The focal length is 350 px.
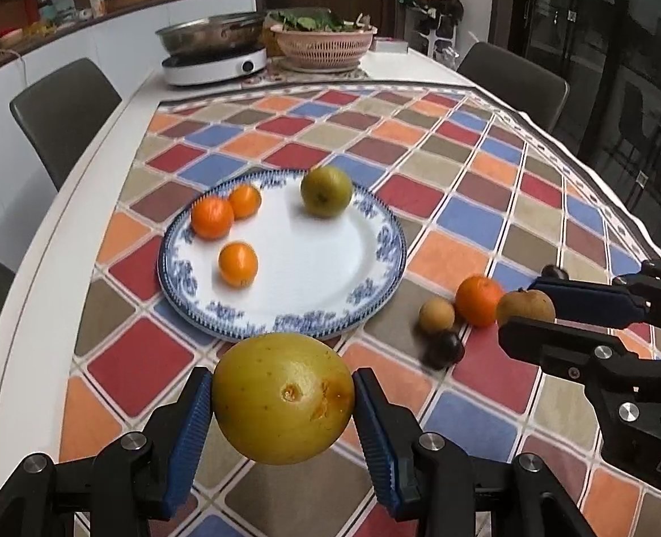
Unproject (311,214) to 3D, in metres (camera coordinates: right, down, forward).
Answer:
(-0.018, -0.053, 0.340)

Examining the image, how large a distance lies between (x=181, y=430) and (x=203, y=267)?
0.22 metres

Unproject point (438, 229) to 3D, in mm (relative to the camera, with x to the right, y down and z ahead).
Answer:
(109, -40, 338)

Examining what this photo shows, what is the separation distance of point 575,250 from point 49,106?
1.01 meters

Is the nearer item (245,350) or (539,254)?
(245,350)

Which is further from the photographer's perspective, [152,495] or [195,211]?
[195,211]

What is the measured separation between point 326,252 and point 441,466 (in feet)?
0.80

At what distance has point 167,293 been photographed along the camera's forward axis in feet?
0.82

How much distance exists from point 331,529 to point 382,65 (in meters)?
0.94

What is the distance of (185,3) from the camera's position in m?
1.29

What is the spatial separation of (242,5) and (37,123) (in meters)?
1.39

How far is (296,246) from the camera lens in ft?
1.01

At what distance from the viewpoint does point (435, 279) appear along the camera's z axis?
29.1 cm

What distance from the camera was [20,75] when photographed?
68.1 cm

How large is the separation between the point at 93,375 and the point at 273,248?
18.7cm

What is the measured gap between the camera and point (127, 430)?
0.613 feet

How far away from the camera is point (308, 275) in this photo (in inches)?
11.22

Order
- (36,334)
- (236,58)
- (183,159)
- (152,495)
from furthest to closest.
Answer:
1. (236,58)
2. (183,159)
3. (36,334)
4. (152,495)

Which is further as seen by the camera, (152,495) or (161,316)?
(161,316)

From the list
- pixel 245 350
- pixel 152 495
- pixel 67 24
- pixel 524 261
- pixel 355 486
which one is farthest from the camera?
pixel 67 24

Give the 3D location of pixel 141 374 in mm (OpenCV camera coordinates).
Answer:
(-135, 77, 217)

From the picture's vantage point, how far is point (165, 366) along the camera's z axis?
8.80 inches

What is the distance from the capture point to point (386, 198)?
36.8cm
